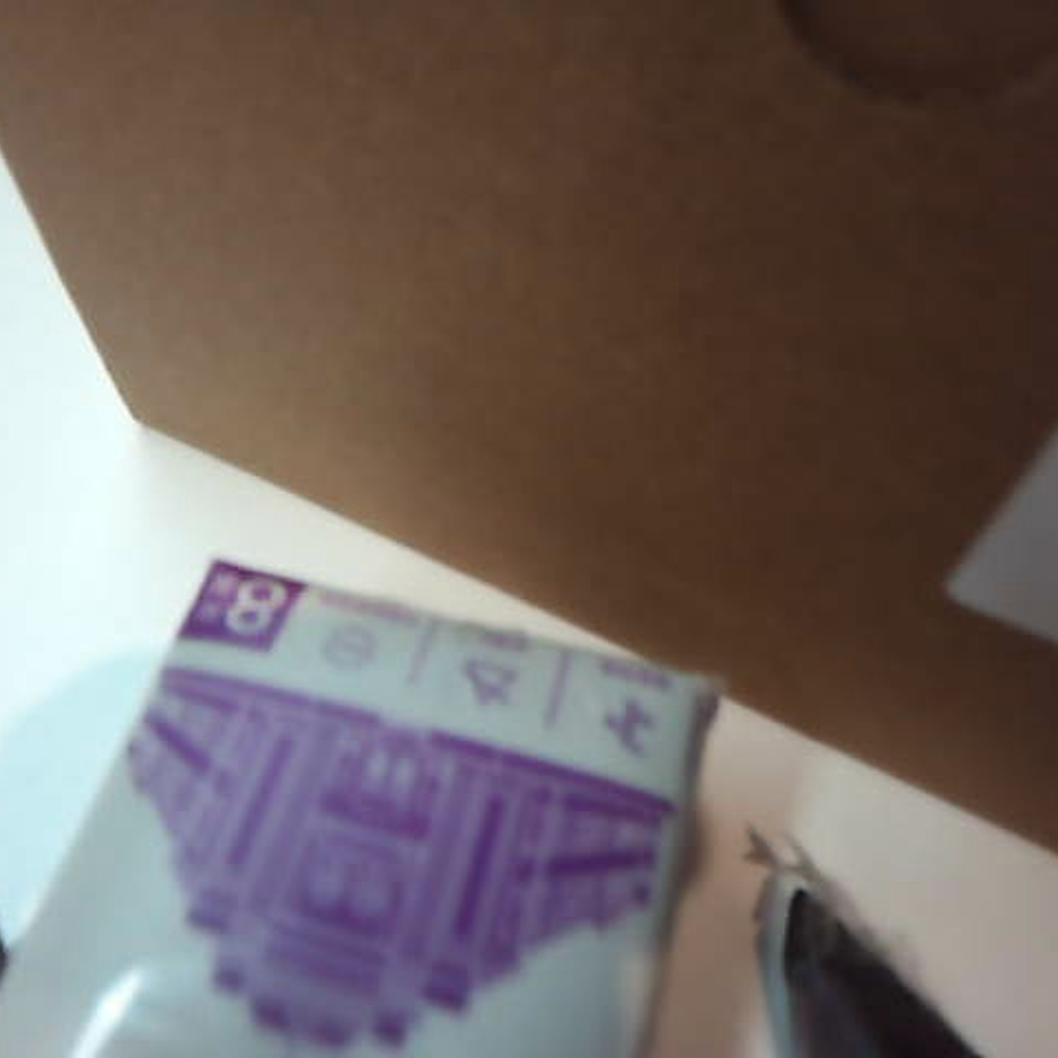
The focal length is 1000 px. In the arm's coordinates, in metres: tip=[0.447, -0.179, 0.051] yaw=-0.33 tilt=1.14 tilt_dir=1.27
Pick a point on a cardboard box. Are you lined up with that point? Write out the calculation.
Cardboard box: at (684, 318)
Going straight down, the gripper lands at: (388, 932)
Error right in the picture ≈ 0.027 m
Error up in the picture ≈ 0.036 m
Picture right, in the arm's axes = (cos(yaw), sin(yaw)) = (cos(-0.33), sin(-0.33)) = (0.946, -0.324)
Picture up, in the arm's axes = (-sin(yaw), cos(yaw)) = (0.324, 0.946)
Move = error right × picture right + error up × picture up = 0.027 × (0.946, -0.324) + 0.036 × (0.324, 0.946) = (0.037, 0.025) m
New position = tip + move = (0.447, -0.179) + (0.037, 0.025) = (0.484, -0.154) m
Length of the move = √(0.037² + 0.025²) = 0.045 m
Lined up (within 0.02 m)? 0.045 ≥ 0.02, so no
